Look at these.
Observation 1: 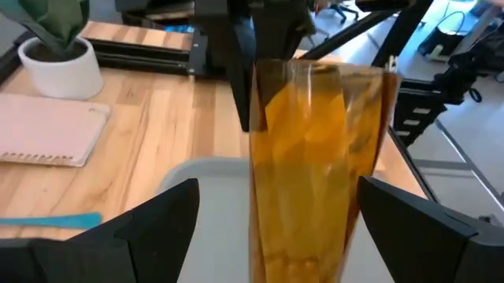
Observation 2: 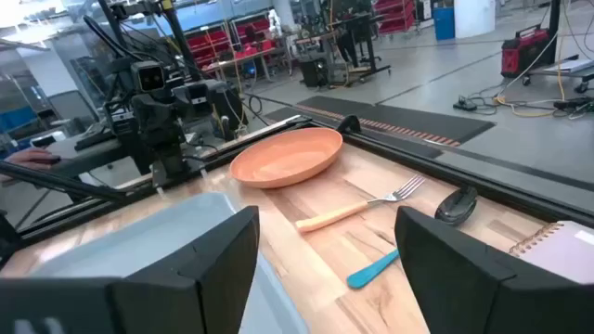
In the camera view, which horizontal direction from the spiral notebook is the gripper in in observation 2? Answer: left
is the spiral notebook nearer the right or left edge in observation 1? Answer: left
